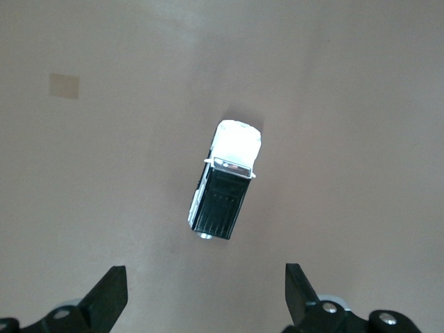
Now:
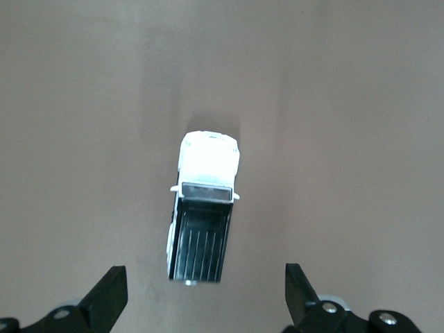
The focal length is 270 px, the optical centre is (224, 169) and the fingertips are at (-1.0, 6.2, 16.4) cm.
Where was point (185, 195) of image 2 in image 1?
[216, 166]
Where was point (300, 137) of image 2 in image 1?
[309, 140]
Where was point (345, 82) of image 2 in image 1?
[353, 101]
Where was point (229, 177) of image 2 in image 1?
[250, 160]
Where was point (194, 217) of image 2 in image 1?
[220, 184]
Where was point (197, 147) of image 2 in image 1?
[229, 132]
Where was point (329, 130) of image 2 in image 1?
[333, 138]
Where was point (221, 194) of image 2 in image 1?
[242, 171]
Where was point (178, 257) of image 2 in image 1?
[202, 213]
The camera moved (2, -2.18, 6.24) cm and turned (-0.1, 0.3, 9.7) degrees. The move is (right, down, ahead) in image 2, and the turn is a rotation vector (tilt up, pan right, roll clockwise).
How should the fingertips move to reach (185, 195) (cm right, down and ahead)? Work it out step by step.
Match in image 1: (216, 166)
Lens distortion: small
Corrected for the turn = (216, 166) rotated by (0.1, -0.3, -9.7) degrees = (214, 167)
Parallax in x = 214 - 185 = 29 px
Pixels from centre = 214 - 224 = -10 px
Depth = (focal length * move right - pixels from centre * move ahead) / parallax = (270 * 2 - (-10) * 6.24) / 29 = (540 - (-62.4)) / 29 = 602.4 / 29 = 20.8 cm
Right of the camera = (x - centre x) * depth / focal length = (185 - 224) * 20.8 / 270 = -3.0 cm
Down from the camera = (y - centre y) * depth / focal length = (195 - 169) * 20.8 / 270 = 2.0 cm
From the fingertips = (right, down, depth) - fingertips = (-3.0, 2.0, 20.8) - (-1.0, 6.2, 16.4) = (-2.0, -4.2, 4.4) cm
Between the fingers? no
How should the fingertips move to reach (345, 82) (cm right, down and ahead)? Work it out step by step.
Match in image 1: (353, 101)
Lens distortion: small
Corrected for the turn = (353, 101) rotated by (0.1, -0.3, -9.7) degrees = (338, 80)
Parallax in x = 338 - 345 = -7 px, too small to triangulate
Depth: about 25.8 cm
Right of the camera: about 11.7 cm
Down from the camera: about -8.4 cm
From the fingertips = (right, down, depth) - fingertips = (11.7, -8.4, 25.8) - (-1.0, 6.2, 16.4) = (12.7, -14.6, 9.4) cm
Between the fingers? no
